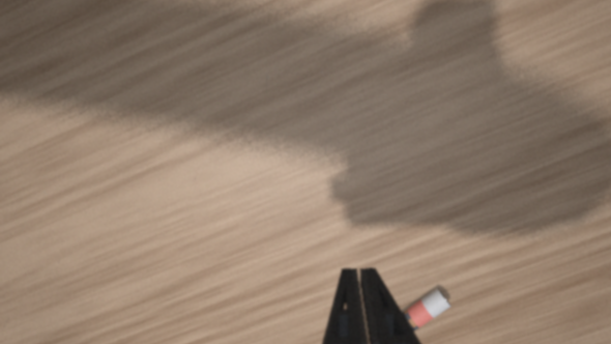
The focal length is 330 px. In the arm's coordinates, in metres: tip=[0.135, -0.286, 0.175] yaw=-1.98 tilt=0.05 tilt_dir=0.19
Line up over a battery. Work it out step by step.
Battery: pixel (427, 309)
Going straight down, the gripper lands at: (350, 205)
Error right in the image ≈ 0.052 m
Error up in the image ≈ -0.071 m
Image right, in the arm's axes = (cos(yaw), sin(yaw)) = (cos(-1.98), sin(-1.98)) = (-0.398, -0.917)
Image up, in the arm's axes = (-sin(yaw), cos(yaw)) = (0.917, -0.398)
Move = error right × image right + error up × image up = 0.052 × (-0.398, -0.917) + (-0.071) × (0.917, -0.398) = (-0.086, -0.019) m
Goal = tip + move = (0.135, -0.286) + (-0.086, -0.019) = (0.049, -0.305) m
Length of the move = √((-0.086)² + (-0.019)²) = 0.088 m
Lined up before the move (within 0.02 m)? 0.088 ≥ 0.02, so no
